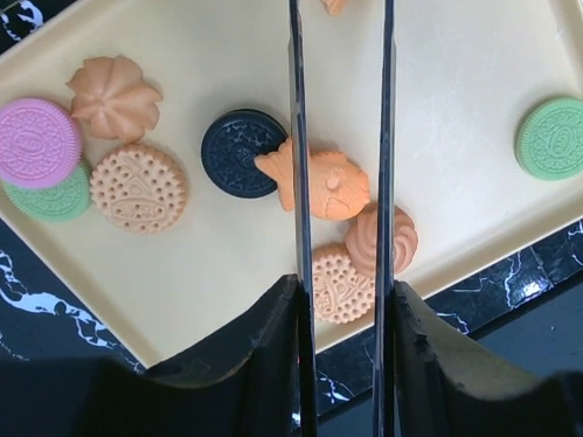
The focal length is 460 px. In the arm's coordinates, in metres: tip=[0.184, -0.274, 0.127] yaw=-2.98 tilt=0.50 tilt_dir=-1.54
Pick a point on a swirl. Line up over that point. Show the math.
Swirl: pixel (360, 241)
Going straight down, the gripper lands at: (337, 202)
Error right in the picture ≈ 0.013 m
Error up in the picture ≈ -0.022 m
Picture right, in the arm's axes = (cos(yaw), sin(yaw)) = (cos(-2.98), sin(-2.98)) = (-0.987, -0.161)
Picture up, in the arm's axes = (-sin(yaw), cos(yaw)) = (0.161, -0.987)
Move = error right * picture right + error up * picture up = 0.013 * (-0.987, -0.161) + (-0.022) * (0.161, -0.987) = (-0.016, 0.020) m
Goal = tip + move = (0.184, -0.274) + (-0.016, 0.020) = (0.168, -0.254) m
Length of the move = sqrt((-0.016)^2 + 0.020^2) = 0.026 m
Lined up to begin with (within 0.02 m)? 0.026 >= 0.02, so no
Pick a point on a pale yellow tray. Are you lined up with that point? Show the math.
Pale yellow tray: pixel (495, 40)
Going straight down, the gripper lands at: (337, 202)
Error right in the picture ≈ 0.081 m
Error up in the picture ≈ 0.080 m
Picture right, in the arm's axes = (cos(yaw), sin(yaw)) = (cos(-2.98), sin(-2.98)) = (-0.987, -0.161)
Picture up, in the arm's axes = (-sin(yaw), cos(yaw)) = (0.161, -0.987)
Move = error right * picture right + error up * picture up = 0.081 * (-0.987, -0.161) + 0.080 * (0.161, -0.987) = (-0.067, -0.092) m
Goal = tip + move = (0.184, -0.274) + (-0.067, -0.092) = (0.117, -0.366) m
Length of the move = sqrt((-0.067)^2 + (-0.092)^2) = 0.114 m
Lined up (within 0.02 m)? 0.114 >= 0.02, so no
